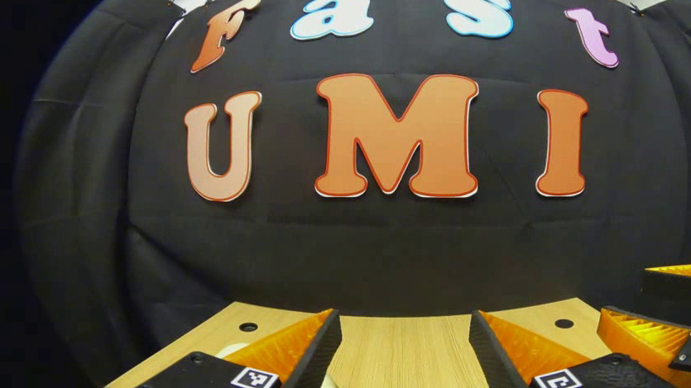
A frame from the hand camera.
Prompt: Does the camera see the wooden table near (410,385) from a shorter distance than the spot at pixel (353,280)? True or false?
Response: true

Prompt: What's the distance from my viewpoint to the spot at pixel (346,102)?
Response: That's 599 mm.

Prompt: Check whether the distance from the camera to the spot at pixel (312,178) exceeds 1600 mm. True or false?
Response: false

